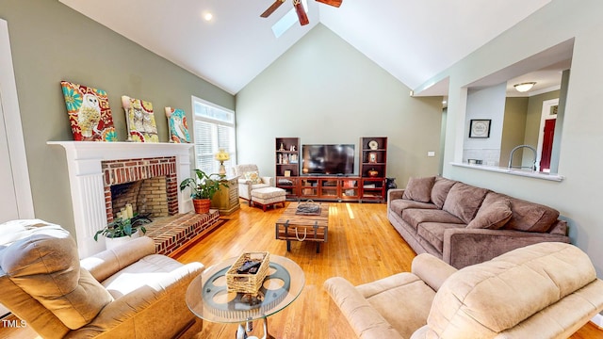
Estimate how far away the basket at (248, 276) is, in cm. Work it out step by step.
Edge pixels: (226, 273), (268, 273)
Actual size: about 25.9 cm
Size in the image = 268 - 226 = 42 px
Focal length: about 220 px
Distance from the camera = focal length * actual size / size in the image = 220 * 25.9 / 42 = 135.7 cm
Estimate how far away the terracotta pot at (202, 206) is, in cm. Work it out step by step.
Edge pixels: (192, 203), (210, 203)
Actual size: about 30.7 cm
Size in the image = 210 - 192 = 18 px
Distance from the camera = focal length * actual size / size in the image = 220 * 30.7 / 18 = 375.2 cm
